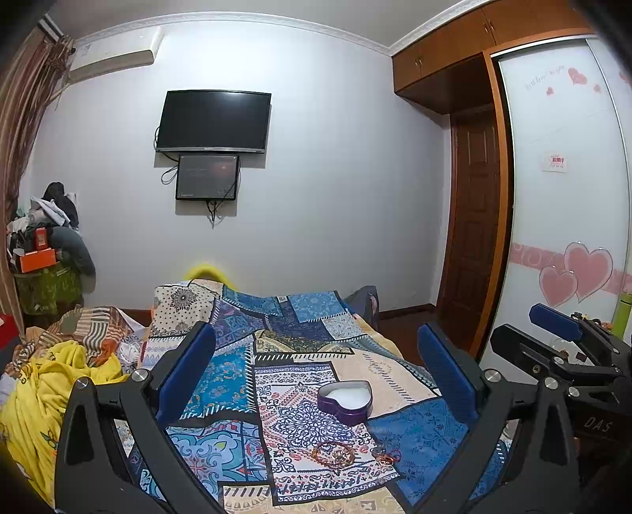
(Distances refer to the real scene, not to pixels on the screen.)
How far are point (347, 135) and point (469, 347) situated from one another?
1.901 meters

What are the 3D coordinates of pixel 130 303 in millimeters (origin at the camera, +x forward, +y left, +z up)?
(1312, 1309, -343)

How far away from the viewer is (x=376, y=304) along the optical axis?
65.62 inches

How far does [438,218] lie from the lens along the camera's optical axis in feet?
6.916

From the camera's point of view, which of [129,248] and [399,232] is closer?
[129,248]

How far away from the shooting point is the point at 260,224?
1560 mm

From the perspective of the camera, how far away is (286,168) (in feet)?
5.088

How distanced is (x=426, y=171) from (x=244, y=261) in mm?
1724

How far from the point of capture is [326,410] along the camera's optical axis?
14.01 inches

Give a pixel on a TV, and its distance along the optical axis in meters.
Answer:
(213, 121), 1.254 meters

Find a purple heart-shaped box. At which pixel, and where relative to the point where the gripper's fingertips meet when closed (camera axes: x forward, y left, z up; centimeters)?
[346, 401], offset (23.4, -5.2, -22.0)

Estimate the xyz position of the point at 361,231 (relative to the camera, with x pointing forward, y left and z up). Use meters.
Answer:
(1.832, -0.344, 0.183)

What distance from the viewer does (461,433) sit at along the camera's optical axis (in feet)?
0.851

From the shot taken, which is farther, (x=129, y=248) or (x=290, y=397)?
(x=129, y=248)

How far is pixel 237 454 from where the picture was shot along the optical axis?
21.8 centimetres

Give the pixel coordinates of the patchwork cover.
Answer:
(300, 356)

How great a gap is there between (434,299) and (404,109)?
1.834m

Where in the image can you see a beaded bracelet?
(333, 454)

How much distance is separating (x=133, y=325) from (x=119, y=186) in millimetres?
1001

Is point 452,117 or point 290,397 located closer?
point 290,397

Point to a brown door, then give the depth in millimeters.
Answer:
(474, 237), 1755 millimeters

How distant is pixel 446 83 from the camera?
132.1 centimetres
